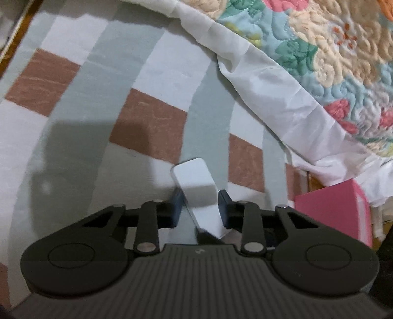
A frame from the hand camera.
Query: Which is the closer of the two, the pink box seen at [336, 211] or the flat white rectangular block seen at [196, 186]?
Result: The flat white rectangular block is closer.
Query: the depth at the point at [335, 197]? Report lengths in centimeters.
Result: Roughly 20.9 cm.
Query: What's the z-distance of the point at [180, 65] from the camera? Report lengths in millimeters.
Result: Close to 200 mm.
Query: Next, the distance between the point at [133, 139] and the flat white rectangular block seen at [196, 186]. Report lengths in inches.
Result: I get 2.9 in.
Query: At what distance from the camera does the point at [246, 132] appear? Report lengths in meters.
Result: Looks like 0.259 m.
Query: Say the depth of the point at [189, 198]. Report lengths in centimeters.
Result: Close to 16.4 cm.
